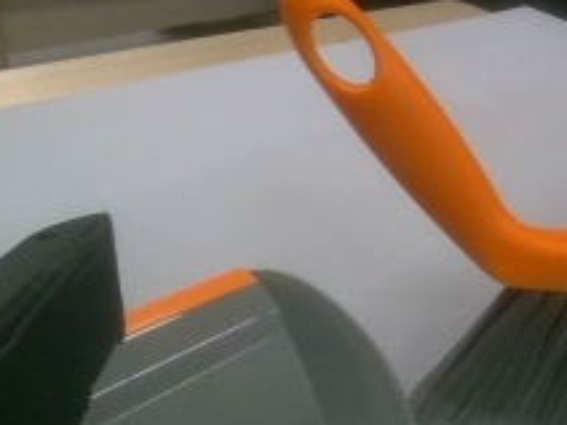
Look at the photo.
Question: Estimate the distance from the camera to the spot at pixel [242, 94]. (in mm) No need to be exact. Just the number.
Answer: 404

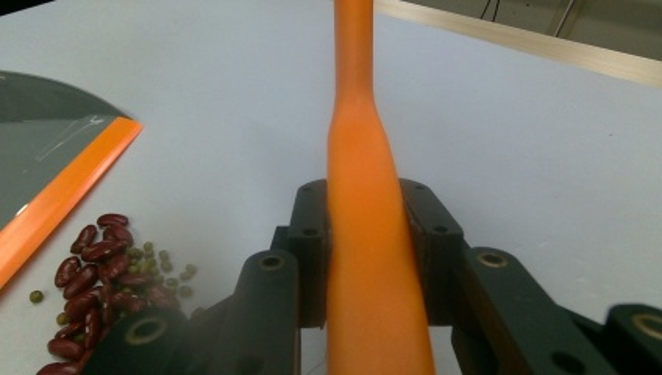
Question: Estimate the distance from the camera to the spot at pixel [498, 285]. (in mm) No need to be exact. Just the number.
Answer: 61

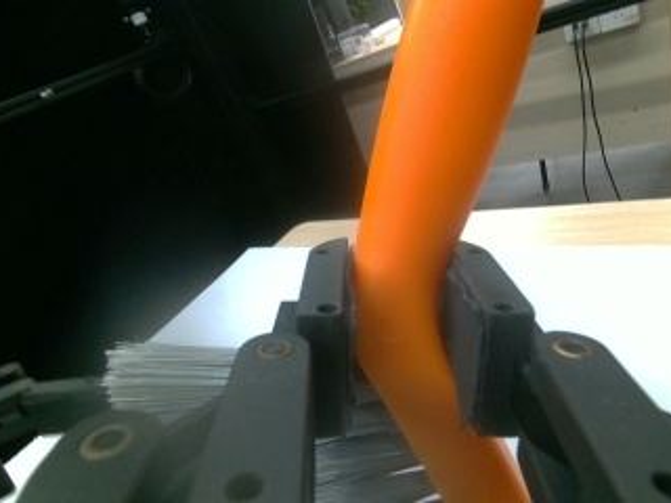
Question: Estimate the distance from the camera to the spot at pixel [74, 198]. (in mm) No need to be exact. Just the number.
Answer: 1082

